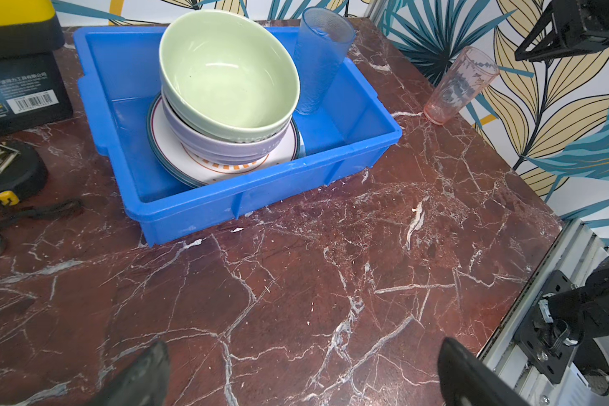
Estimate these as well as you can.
Q: If the image were spun a whole turn in its own plane, would the bluish tumbler at (327, 34) lie to the right or left of the tape measure?
1: right
2: left
A: 1
Q: If this photo were flipped upside down, would the bluish tumbler at (327, 34) appear above the tape measure?
1: no
2: yes
A: 1
Q: Which direction, left or right, would the pinkish tumbler at (472, 71) need to go to end up on the other side of the tape measure as seen by the camera?
1: right
2: left
A: 2
Q: Seen from the camera, does reaching the bluish tumbler at (327, 34) from its left put the hand between the pinkish tumbler at (472, 71) and the bluish tumbler at (327, 34)?
1: yes
2: no
A: 2
Q: In OpenGL-style texture coordinates with v = 0 at the bottom of the image, which has the greater v, the bluish tumbler at (327, 34) or the tape measure?
1: the tape measure
2: the bluish tumbler
A: 2
